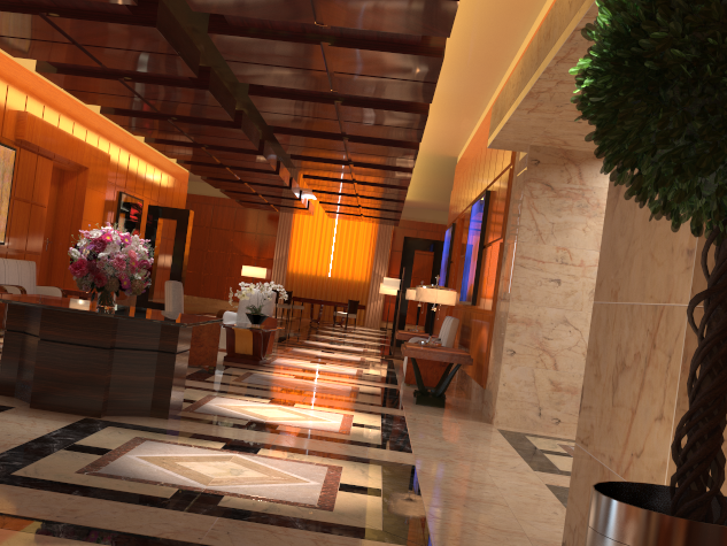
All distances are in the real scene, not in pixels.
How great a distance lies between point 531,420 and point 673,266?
22.6 feet

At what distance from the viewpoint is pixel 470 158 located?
17.6 m

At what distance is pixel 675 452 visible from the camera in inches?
79.6

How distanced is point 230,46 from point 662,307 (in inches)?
280

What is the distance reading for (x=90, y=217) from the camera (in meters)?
18.8

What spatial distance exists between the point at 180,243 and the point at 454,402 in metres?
12.8

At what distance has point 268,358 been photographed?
14.6 m

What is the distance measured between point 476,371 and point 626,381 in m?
8.19

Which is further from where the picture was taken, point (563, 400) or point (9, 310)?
point (563, 400)

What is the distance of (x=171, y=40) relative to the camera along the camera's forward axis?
9.96 metres

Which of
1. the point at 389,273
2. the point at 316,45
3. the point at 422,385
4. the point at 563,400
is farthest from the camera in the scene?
the point at 389,273

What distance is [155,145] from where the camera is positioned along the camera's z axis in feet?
59.9

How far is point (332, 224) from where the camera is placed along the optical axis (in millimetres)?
34601

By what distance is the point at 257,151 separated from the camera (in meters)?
17.9

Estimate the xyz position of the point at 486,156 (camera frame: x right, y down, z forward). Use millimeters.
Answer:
(1673, -1589, 14157)

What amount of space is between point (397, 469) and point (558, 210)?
4195 millimetres

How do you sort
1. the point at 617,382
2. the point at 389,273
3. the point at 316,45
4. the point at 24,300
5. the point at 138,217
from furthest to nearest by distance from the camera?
the point at 389,273
the point at 138,217
the point at 316,45
the point at 24,300
the point at 617,382

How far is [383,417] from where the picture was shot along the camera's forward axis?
9.33 metres

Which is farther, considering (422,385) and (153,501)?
(422,385)

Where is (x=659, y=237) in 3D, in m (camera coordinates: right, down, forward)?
(0.98, -0.12, 3.46)

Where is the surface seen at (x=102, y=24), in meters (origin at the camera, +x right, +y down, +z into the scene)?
(-2.43, -2.32, 9.38)

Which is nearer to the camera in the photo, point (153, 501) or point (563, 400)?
point (153, 501)

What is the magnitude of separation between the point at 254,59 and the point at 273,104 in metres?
2.43
